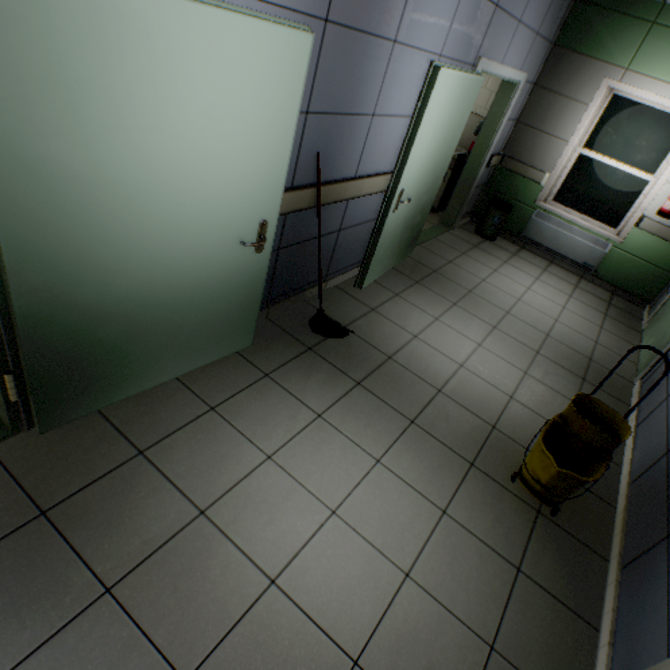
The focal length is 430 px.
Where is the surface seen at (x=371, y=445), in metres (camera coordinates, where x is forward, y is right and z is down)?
(2.88, 0.25, 0.74)

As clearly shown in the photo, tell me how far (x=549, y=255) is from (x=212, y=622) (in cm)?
678

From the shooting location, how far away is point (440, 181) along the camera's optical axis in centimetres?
489

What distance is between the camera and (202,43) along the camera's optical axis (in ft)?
5.82

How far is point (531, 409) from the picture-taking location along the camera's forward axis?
3.66 m

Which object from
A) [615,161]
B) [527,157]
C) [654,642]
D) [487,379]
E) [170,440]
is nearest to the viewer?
[654,642]

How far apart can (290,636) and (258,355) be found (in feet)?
6.10

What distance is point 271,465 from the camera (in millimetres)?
2561

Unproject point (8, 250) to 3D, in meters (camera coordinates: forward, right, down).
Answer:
(1.69, -1.24, -0.32)

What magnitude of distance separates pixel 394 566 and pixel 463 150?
21.1 ft

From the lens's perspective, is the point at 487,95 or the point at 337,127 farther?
the point at 487,95

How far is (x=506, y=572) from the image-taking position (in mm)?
2409

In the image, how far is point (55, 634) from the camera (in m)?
1.71

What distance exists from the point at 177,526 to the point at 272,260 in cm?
195

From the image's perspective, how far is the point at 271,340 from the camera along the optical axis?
3464 mm

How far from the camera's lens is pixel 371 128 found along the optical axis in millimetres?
3418

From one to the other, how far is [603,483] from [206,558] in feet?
9.37

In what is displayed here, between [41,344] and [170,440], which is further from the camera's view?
[170,440]

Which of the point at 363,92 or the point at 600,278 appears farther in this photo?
the point at 600,278

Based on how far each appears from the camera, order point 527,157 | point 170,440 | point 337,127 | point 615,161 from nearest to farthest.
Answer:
1. point 170,440
2. point 337,127
3. point 615,161
4. point 527,157

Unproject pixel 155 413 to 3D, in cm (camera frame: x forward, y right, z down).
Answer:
(264, -108, 48)

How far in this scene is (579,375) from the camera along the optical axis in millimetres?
4311

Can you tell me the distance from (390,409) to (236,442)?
1.17 m
